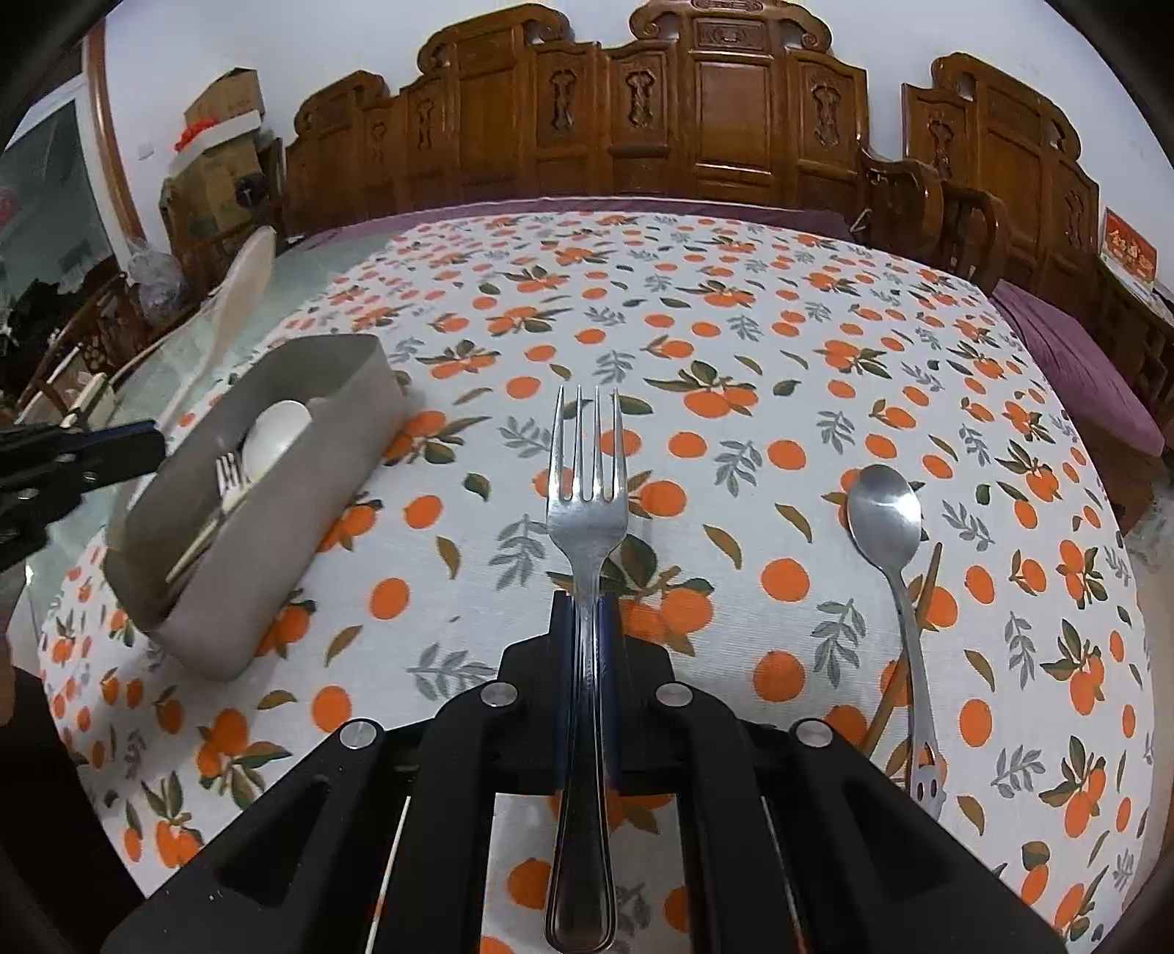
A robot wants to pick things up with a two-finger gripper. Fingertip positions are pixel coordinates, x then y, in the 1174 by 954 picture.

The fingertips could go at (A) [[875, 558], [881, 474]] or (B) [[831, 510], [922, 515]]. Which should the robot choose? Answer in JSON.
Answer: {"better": "B", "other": "slips"}

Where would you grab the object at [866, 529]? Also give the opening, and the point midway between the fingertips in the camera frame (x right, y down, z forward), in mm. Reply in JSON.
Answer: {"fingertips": [[825, 512], [927, 517]], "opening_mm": 60, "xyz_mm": [140, 9, 182]}

